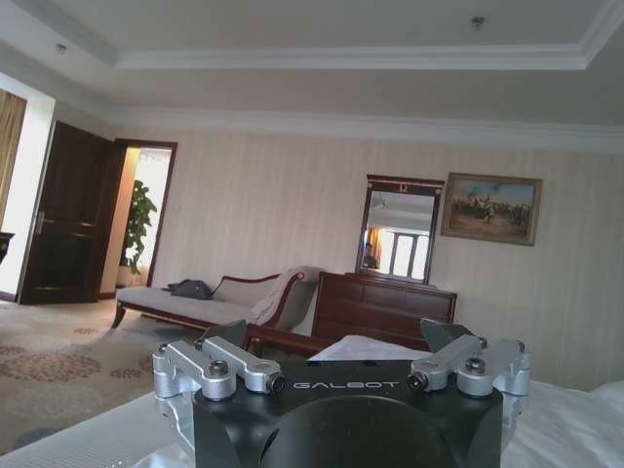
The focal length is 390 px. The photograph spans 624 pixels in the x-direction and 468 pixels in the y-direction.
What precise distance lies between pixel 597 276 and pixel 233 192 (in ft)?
11.259

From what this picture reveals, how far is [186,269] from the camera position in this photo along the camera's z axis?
13.717ft

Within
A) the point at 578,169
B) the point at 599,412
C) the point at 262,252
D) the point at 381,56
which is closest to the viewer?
the point at 599,412

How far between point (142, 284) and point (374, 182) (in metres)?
3.210

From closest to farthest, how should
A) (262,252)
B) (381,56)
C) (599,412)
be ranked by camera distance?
(599,412) → (381,56) → (262,252)

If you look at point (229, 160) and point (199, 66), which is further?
point (229, 160)

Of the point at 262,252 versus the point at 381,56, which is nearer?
the point at 381,56

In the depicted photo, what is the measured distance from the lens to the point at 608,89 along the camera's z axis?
2659mm

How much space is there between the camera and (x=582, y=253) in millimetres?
3167

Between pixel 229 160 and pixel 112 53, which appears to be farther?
pixel 229 160

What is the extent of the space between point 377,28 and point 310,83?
82.7 centimetres

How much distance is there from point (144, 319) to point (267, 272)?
56.91 inches

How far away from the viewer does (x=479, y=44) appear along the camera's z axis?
8.436 ft

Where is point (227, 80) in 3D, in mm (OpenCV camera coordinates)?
(-774, -1410, 3445)

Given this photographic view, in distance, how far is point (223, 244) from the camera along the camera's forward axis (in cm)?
409.6

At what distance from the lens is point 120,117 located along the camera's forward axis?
4.662 meters

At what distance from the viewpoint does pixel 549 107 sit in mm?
3027

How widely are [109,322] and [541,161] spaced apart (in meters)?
4.261

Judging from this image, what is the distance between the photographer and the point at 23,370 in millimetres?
2296

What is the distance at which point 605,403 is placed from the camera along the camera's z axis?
1362 mm

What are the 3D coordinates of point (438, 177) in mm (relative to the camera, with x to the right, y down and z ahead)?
(1152, -551, 3558)

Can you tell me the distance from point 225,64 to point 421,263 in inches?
95.30

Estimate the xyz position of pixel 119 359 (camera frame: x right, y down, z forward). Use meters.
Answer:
(-1.403, 0.881, 2.757)
